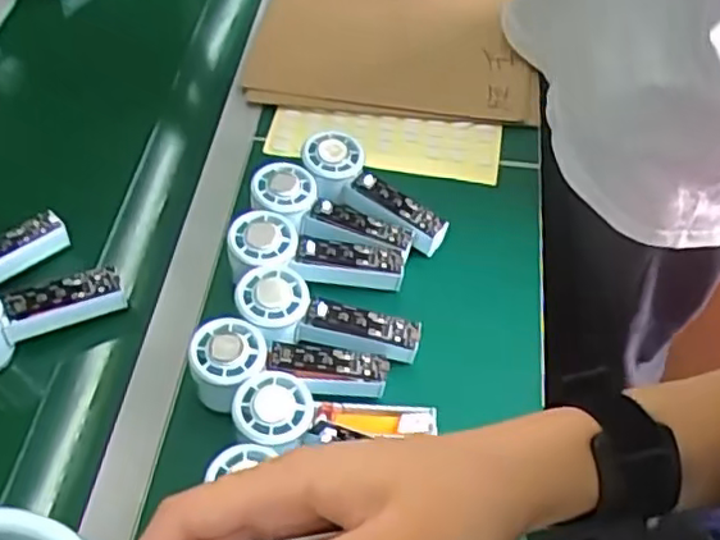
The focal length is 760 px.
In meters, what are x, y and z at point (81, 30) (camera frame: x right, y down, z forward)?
(-0.381, -0.328, 1.039)

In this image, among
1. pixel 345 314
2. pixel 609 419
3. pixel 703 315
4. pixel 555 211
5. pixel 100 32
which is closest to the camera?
pixel 609 419

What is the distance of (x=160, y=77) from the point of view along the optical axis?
109.9 centimetres

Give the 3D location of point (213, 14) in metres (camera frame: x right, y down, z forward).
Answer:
(-0.270, -0.470, 1.397)

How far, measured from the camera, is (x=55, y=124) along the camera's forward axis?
1101 mm

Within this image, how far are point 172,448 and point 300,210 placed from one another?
22.1 cm

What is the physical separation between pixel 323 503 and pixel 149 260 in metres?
0.51

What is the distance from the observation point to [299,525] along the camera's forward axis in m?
0.24

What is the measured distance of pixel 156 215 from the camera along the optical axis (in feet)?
2.37

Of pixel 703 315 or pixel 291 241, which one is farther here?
pixel 703 315

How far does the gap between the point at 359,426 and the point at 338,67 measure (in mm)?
404

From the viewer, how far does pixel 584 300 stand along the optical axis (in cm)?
81.6

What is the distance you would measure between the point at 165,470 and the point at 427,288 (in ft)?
1.01

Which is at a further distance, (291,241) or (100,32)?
(100,32)

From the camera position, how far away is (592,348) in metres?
0.86

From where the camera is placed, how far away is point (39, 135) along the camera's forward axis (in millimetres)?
1104

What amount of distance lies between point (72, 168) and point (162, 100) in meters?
0.17

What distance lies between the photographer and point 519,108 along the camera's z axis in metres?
0.78

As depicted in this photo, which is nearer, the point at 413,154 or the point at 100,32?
the point at 413,154

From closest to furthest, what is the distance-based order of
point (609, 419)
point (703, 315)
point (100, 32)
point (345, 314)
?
point (609, 419) < point (345, 314) < point (703, 315) < point (100, 32)

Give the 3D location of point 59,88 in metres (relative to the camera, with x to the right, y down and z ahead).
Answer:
(-0.424, -0.256, 1.071)

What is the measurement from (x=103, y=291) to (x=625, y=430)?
472 millimetres

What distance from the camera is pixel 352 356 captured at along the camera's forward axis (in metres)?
0.58
